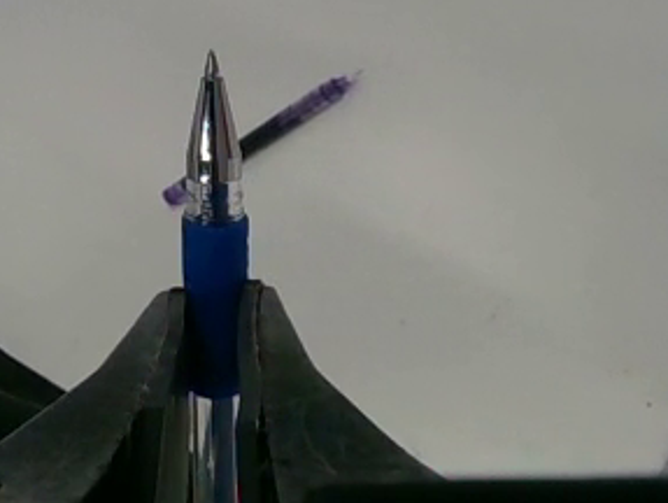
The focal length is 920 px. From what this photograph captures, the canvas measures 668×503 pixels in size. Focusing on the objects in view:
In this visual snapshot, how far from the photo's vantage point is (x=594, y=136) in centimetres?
35.0

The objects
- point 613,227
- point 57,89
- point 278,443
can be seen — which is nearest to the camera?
point 278,443

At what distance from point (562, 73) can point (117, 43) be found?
29.0cm

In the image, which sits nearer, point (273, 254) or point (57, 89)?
point (273, 254)

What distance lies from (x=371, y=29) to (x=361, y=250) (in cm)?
11.1

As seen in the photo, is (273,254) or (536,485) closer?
(536,485)

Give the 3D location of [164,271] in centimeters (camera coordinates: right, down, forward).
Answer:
(-8.6, 1.0, 45.8)

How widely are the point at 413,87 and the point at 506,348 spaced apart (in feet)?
0.42

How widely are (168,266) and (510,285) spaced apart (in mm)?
182

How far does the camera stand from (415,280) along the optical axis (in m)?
0.37

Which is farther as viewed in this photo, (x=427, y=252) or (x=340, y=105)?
(x=340, y=105)

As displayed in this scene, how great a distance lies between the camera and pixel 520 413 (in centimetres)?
33.3

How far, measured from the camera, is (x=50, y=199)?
1.745 feet

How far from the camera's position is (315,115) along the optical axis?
43.3 cm

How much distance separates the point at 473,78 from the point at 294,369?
300 millimetres

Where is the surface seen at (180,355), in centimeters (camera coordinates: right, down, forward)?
(-2.2, 1.5, 13.0)

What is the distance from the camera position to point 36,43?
59.9 cm

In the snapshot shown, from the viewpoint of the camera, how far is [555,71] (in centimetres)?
36.9

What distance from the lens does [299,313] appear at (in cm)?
40.2

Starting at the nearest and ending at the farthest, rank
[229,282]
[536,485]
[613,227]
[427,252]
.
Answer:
[536,485] < [229,282] < [613,227] < [427,252]

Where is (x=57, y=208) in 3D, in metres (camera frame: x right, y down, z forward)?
(-0.162, -0.025, 0.525)

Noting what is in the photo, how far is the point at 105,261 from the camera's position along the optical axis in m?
0.48

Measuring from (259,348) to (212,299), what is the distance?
1.12 inches
